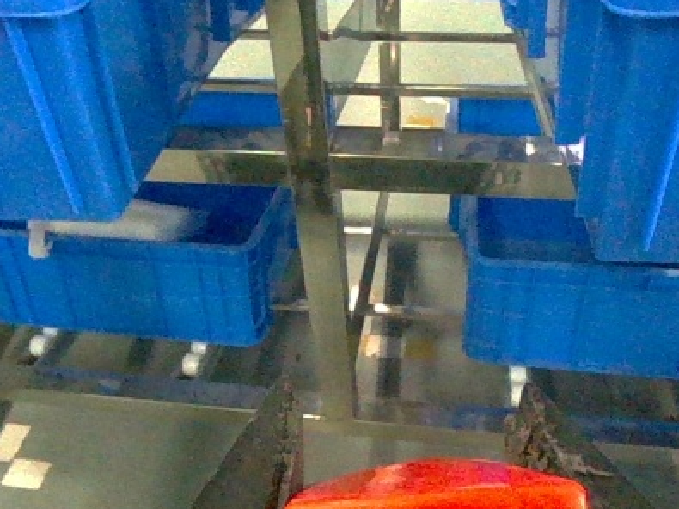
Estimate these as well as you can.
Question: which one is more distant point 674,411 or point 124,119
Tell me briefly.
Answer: Point 674,411.

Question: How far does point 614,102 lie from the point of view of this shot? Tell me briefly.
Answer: 380 millimetres.

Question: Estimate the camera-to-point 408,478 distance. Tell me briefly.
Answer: The depth is 79 millimetres.

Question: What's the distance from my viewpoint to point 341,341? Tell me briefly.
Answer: It's about 763 millimetres away.

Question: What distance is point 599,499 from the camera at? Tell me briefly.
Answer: 74 millimetres from the camera.

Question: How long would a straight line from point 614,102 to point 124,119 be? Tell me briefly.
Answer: roughly 324 millimetres

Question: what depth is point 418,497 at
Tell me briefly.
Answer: 73 millimetres.

